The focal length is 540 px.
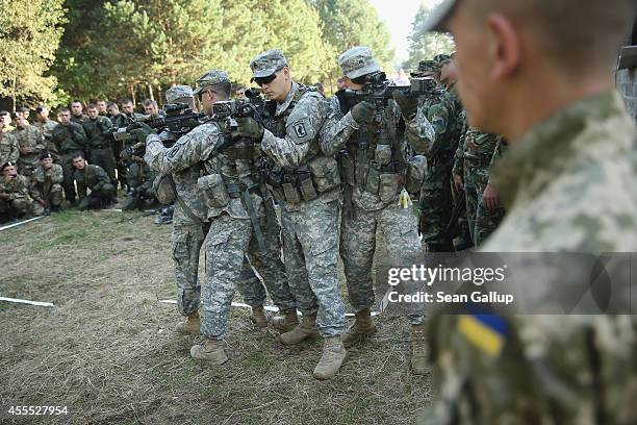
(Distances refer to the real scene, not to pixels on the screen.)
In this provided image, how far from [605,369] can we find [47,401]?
147 inches

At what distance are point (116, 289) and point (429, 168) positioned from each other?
338 cm

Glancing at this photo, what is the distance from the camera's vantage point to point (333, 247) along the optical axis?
3.65m

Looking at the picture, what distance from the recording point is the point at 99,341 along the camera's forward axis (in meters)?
4.37

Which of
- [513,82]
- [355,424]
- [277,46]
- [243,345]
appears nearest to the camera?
[513,82]

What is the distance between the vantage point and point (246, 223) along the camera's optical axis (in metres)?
3.85

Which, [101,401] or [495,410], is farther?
[101,401]

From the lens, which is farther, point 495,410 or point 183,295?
point 183,295

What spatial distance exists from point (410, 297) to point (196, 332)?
1.79 m

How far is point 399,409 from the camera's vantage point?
3.17 metres

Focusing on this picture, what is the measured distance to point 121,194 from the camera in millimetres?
10859

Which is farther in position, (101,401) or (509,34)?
(101,401)

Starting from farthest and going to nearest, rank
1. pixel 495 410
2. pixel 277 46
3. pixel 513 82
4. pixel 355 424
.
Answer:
pixel 277 46 → pixel 355 424 → pixel 513 82 → pixel 495 410

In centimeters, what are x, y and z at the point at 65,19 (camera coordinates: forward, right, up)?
(1806, -854, 650)

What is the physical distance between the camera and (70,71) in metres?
19.6

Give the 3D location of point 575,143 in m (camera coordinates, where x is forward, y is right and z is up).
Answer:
(0.78, 0.37, 0.10)

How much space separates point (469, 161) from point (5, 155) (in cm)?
850

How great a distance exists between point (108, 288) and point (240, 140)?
2.84 metres

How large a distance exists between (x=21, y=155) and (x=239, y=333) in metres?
7.40

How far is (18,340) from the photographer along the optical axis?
447 centimetres

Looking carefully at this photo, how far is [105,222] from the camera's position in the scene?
8461 millimetres

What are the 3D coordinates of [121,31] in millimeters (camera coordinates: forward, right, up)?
(18359, -6752, 6182)

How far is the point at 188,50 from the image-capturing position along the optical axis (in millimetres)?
19688
